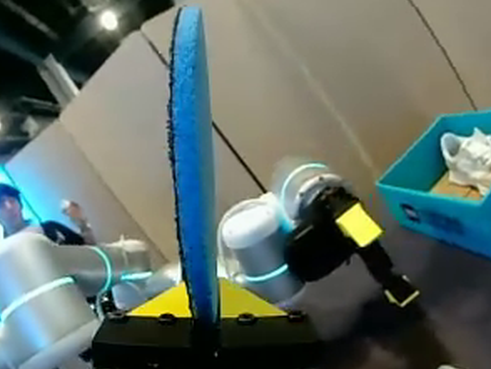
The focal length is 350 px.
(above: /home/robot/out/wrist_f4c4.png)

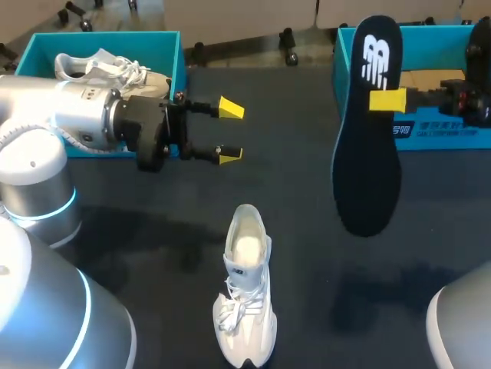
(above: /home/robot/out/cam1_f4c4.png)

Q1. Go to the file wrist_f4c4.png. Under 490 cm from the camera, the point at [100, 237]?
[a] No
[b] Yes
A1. b

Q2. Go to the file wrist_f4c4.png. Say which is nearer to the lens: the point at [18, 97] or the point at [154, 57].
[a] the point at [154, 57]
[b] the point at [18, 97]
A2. a

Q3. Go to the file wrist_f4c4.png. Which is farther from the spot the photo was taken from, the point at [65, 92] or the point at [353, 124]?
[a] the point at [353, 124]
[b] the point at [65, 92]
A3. b

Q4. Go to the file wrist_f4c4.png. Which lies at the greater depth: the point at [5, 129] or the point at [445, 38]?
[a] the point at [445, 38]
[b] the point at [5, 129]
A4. b

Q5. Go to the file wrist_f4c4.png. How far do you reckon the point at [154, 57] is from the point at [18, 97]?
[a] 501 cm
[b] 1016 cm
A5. a

